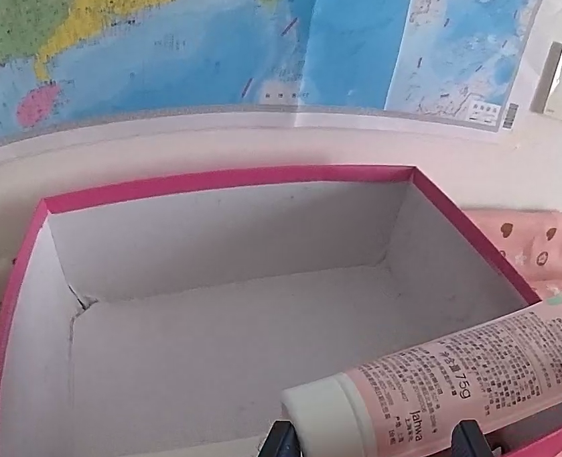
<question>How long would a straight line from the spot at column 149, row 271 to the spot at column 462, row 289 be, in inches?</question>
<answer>9.4 inches</answer>
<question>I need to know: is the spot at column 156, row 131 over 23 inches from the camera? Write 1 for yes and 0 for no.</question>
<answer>0</answer>
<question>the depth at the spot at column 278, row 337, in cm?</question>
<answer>30.3 centimeters</answer>
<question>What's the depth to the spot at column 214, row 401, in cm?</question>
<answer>25.3 centimeters</answer>
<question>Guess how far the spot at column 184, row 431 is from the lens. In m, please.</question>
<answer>0.232 meters</answer>
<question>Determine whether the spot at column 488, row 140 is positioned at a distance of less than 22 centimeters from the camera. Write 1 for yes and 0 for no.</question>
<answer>0</answer>
